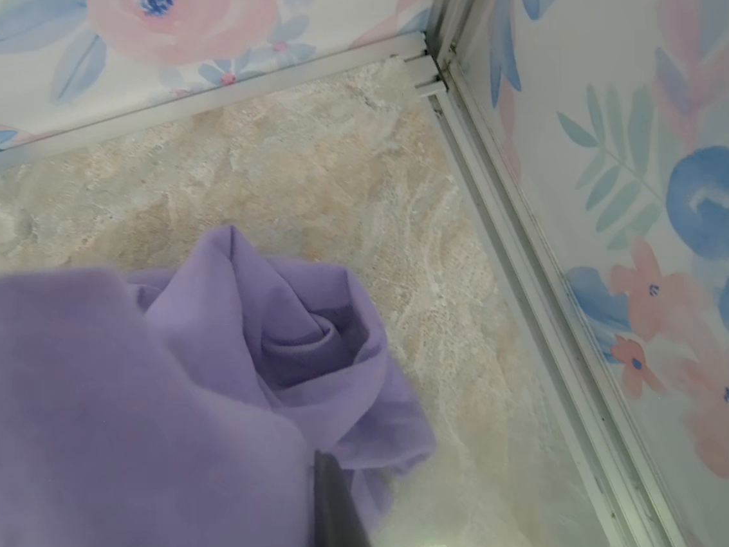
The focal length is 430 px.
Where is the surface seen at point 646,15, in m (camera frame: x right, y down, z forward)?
(0.156, -0.138, 0.258)

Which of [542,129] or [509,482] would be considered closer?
[509,482]

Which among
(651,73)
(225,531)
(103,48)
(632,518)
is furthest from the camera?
(632,518)

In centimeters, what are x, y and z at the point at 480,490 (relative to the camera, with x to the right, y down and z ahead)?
(7.4, 13.4, 32.0)

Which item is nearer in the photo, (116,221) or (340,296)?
(340,296)

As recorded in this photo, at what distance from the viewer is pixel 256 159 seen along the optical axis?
35.9 centimetres

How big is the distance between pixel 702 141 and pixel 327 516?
279mm

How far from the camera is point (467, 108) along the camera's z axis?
1.402 feet

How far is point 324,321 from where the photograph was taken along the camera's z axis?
286 mm

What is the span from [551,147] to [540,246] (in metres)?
0.087

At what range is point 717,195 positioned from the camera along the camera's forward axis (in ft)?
0.857

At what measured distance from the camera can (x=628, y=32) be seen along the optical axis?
274 millimetres

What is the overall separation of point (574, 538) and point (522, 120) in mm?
294

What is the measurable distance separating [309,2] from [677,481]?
1.462 feet

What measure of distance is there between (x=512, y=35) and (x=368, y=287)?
0.232 meters

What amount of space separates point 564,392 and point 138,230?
35.4cm

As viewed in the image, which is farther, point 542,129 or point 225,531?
point 542,129

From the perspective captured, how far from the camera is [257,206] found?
350mm

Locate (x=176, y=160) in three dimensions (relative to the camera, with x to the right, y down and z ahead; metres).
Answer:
(-0.166, -0.093, 0.352)

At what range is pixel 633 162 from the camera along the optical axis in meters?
0.303

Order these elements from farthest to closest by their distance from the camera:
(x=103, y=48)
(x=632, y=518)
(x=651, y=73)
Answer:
(x=632, y=518)
(x=103, y=48)
(x=651, y=73)

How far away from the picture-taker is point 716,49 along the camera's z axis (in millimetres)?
234

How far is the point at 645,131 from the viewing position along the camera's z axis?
0.940 ft
